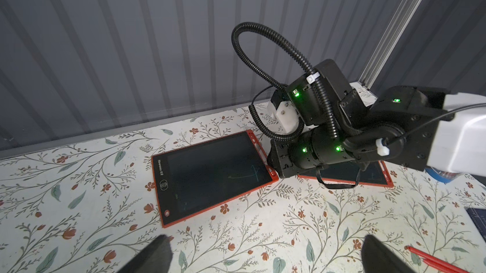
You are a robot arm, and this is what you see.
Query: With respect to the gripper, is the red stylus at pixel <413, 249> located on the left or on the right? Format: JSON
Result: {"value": "right"}
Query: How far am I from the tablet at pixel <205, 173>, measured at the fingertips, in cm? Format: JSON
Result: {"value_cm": 31.6}
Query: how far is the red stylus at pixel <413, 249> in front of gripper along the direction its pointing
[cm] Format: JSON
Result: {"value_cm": 16.5}
